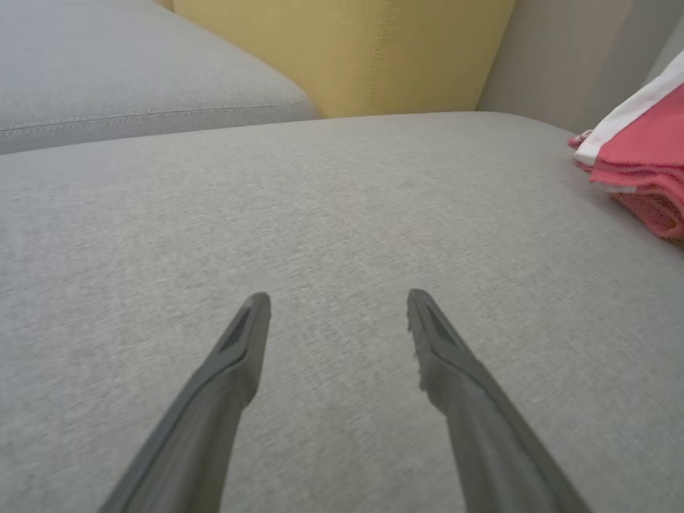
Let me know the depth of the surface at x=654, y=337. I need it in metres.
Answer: 0.194 metres.
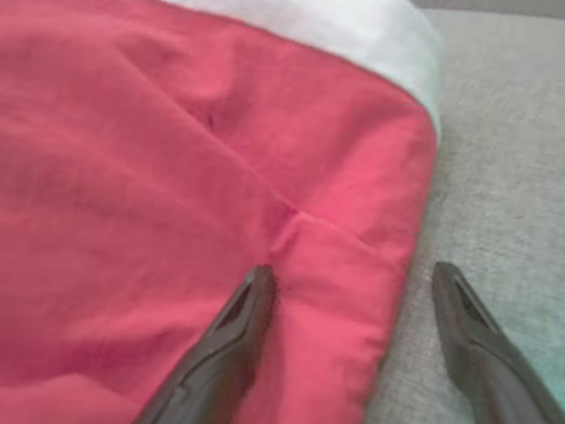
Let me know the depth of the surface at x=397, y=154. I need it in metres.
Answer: 0.105 metres.
